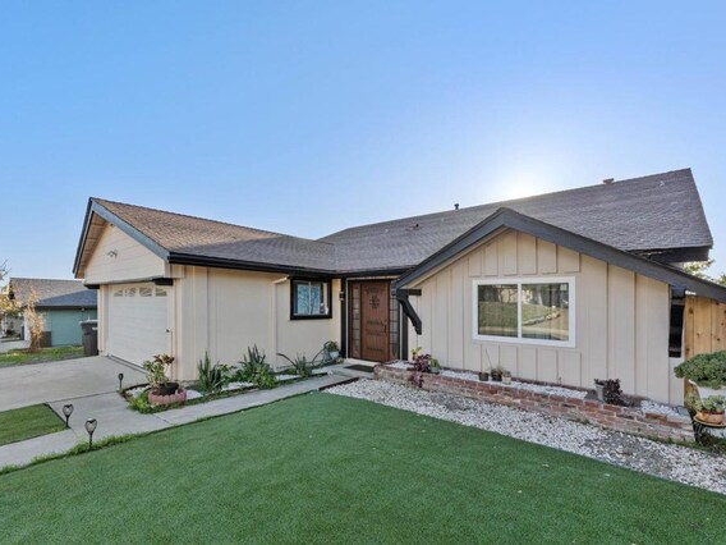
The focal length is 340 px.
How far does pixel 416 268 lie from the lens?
7.41m

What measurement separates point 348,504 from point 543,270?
16.9 ft

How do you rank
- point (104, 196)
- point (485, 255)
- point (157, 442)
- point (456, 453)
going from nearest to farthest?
point (456, 453) → point (157, 442) → point (485, 255) → point (104, 196)

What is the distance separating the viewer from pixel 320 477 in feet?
12.0

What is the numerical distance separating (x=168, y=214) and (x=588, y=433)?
11601mm

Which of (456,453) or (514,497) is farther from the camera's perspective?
(456,453)

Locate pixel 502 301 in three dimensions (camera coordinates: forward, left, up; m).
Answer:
(6.77, -2.82, -0.58)

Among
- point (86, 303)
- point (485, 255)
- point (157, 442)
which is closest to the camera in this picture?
point (157, 442)

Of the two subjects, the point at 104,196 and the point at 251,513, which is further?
the point at 104,196

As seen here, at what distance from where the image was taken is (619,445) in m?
4.25

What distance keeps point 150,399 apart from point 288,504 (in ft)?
15.4

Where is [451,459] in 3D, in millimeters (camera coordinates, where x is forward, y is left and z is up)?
(3963, -1044, -2180)

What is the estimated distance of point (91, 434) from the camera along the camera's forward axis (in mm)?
4620

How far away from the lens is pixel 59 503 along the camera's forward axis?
342 centimetres

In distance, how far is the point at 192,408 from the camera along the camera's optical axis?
20.8 feet

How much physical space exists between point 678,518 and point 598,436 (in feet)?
6.14

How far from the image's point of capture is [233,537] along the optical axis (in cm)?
278

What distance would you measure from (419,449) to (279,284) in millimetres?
6277

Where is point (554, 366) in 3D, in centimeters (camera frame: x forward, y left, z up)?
(613, -350, -172)

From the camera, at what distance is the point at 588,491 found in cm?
319

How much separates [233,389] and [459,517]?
579 cm

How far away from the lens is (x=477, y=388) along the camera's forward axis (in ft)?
20.5

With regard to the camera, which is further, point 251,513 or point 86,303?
point 86,303
